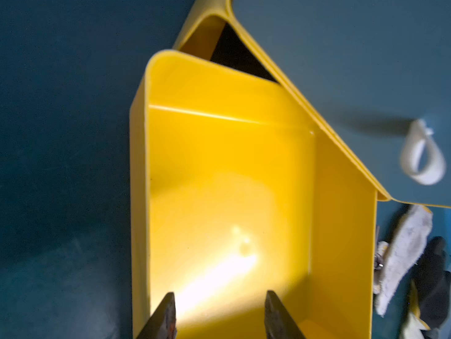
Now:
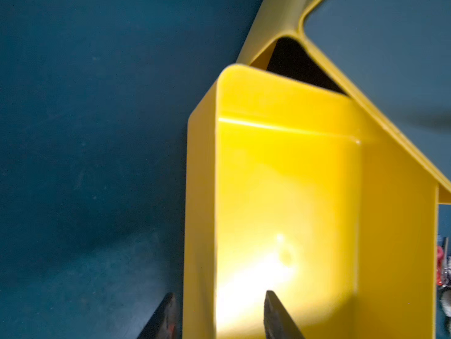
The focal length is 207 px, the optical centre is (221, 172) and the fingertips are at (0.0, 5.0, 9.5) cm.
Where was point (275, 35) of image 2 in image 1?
[203, 13]
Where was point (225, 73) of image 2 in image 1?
[154, 60]
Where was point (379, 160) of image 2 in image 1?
[329, 153]
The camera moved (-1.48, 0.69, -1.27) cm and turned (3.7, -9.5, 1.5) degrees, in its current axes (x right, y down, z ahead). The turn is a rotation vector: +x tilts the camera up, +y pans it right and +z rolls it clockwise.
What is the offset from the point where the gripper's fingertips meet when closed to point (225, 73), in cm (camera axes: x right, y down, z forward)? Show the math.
In image 1: (154, 60)
Lens distortion: small
Corrected for the turn = (154, 60) rotated by (-3.7, 9.5, -1.5) degrees = (189, 82)
Disparity in x = 189 - 225 = -36 px
Pixels from centre = 189 - 221 = -32 px
Depth = (focal length · move right - pixels from centre · move ahead) / disparity = (207 · (-1.48) - (-32) · (-1.27)) / (-36) = (-306.36 - 40.64) / (-36) = -347 / (-36) = 9.6 cm
Right of the camera ≈ 0.2 cm
Down from the camera ≈ -4.3 cm
Offset = (right, down, depth) - fingertips = (0.2, -4.3, 9.6) - (0.0, 5.0, 9.5) = (0.2, -9.3, 0.1) cm
Is that point where the fingertips would close? no
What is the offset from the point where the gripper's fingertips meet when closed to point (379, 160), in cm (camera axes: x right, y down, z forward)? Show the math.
In image 1: (329, 153)
Lens distortion: small
Corrected for the turn = (329, 153) rotated by (-3.7, 9.5, -1.5) degrees = (376, 162)
Disparity in x = 376 - 379 = -3 px, too small to triangulate
Estimated depth ≈ 19.6 cm
Right of the camera = (x - centre x) · depth / focal length = (379 - 221) · 19.6 / 207 = 15.0 cm
Down from the camera = (y - centre y) · depth / focal length = (160 - 172) · 19.6 / 207 = -1.1 cm
Offset = (right, down, depth) - fingertips = (15.0, -1.1, 19.6) - (0.0, 5.0, 9.5) = (15.0, -6.1, 10.1) cm
Is that point where the fingertips would close? no
